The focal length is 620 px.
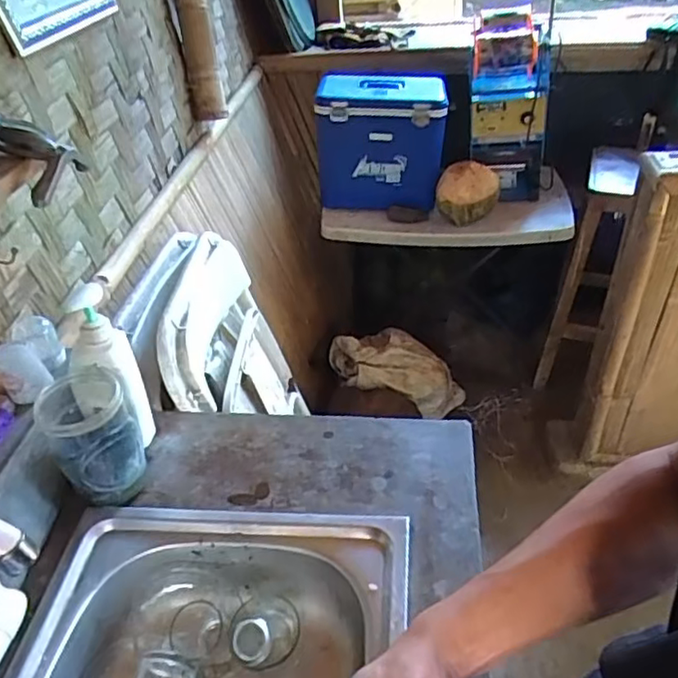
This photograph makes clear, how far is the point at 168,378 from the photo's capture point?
894mm

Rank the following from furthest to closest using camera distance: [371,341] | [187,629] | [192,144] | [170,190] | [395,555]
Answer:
[371,341], [192,144], [170,190], [187,629], [395,555]

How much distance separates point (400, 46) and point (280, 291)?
90.9 centimetres

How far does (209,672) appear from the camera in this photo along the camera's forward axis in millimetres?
739

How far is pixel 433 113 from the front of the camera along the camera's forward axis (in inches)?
66.64

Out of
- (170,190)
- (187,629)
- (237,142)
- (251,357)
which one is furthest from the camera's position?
(237,142)

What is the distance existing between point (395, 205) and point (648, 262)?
30.31 inches

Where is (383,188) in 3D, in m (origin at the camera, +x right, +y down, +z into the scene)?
(0.134, -0.450, 1.837)

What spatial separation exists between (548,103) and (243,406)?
4.348ft

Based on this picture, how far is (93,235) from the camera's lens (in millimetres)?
1040

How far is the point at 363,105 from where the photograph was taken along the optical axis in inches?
67.24

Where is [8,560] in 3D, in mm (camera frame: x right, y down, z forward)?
(-203, 136, 388)

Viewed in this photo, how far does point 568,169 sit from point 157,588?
175.0 cm

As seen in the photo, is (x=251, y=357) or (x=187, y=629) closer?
(x=187, y=629)

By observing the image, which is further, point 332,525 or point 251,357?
point 251,357

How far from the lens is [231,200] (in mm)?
1546

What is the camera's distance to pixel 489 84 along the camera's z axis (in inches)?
67.14

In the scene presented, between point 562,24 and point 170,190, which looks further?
point 562,24

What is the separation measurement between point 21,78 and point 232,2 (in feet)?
3.617

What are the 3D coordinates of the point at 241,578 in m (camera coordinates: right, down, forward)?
(-0.121, 0.296, 0.773)

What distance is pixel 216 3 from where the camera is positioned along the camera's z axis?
1689 mm

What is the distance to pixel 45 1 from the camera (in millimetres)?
961

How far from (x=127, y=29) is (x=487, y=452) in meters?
1.466
